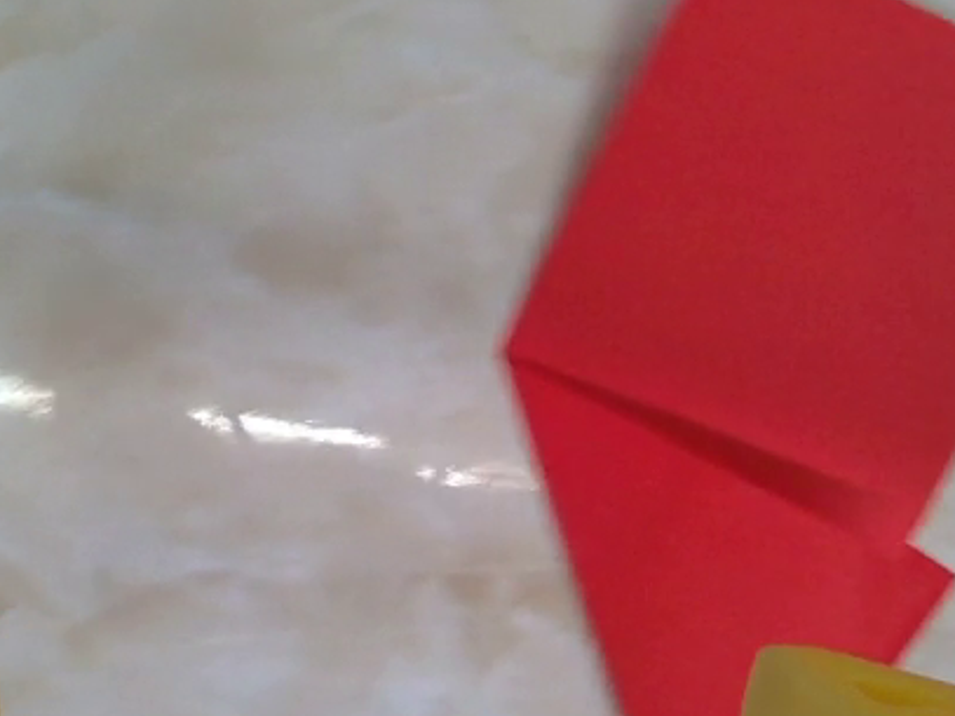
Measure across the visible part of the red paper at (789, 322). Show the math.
Actual span ≈ 17.9 cm
Edge pixels: (620, 700), (928, 15)
Span in pixels = √((928 - 620)² + (700 - 15)²) = 751 px
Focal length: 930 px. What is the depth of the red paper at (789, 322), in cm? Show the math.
Distance from the camera = focal length · actual span / span in pixels = 930 · 17.9 / 751 = 22.2 cm
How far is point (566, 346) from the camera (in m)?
0.198
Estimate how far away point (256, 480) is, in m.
0.182
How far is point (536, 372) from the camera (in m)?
0.197
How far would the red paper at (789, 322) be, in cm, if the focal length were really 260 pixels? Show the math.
Distance from the camera = focal length · actual span / span in pixels = 260 · 17.9 / 751 = 6.2 cm
